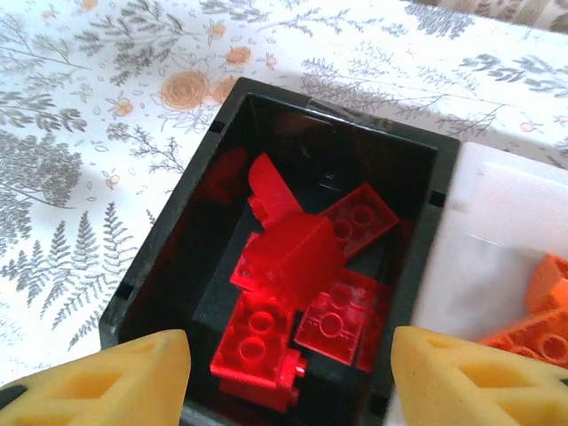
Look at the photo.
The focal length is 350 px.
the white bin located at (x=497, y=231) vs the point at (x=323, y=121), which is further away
the white bin located at (x=497, y=231)
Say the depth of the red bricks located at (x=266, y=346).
17.6 centimeters
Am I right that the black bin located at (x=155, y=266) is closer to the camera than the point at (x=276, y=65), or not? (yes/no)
yes
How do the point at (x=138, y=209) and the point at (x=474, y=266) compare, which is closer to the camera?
the point at (x=474, y=266)
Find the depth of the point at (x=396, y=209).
22.3 centimeters
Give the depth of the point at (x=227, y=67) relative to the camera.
29.4 centimeters
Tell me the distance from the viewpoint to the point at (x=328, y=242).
18.3 centimeters
